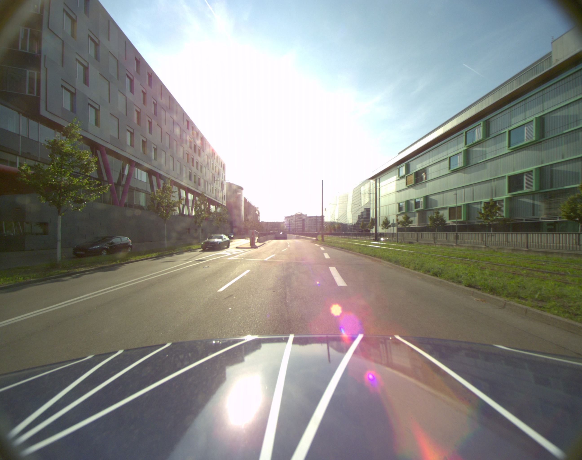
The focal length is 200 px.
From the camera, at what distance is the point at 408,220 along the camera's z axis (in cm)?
5122

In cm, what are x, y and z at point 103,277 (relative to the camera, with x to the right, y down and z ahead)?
(-752, 179, 812)

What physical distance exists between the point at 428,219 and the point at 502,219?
21.2 meters

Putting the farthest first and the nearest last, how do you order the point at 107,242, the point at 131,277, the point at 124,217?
the point at 124,217 → the point at 107,242 → the point at 131,277

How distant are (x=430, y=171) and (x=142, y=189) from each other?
61.0 metres

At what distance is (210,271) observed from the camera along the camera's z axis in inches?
353

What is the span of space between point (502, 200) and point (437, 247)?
33471 millimetres

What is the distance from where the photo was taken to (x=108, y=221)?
24.6 m

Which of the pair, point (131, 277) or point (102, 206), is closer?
point (131, 277)

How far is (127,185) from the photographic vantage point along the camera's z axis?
2782 centimetres

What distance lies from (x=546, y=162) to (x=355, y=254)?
37.0 m

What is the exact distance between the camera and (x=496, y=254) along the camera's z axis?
12.0 metres

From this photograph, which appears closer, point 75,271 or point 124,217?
point 75,271

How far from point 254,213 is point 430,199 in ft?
176

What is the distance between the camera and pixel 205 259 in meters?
12.6

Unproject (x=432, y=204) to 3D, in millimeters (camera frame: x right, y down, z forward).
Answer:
(34219, -6814, 49877)

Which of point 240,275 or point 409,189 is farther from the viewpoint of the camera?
point 409,189

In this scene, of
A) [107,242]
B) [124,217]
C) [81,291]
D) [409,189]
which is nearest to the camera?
[81,291]

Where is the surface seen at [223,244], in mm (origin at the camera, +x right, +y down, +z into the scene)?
(-6829, 1158, 20251)

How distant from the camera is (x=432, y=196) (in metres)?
49.7

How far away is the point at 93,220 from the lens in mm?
22659

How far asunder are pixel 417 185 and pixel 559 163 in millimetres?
28187

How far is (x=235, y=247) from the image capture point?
22.9m
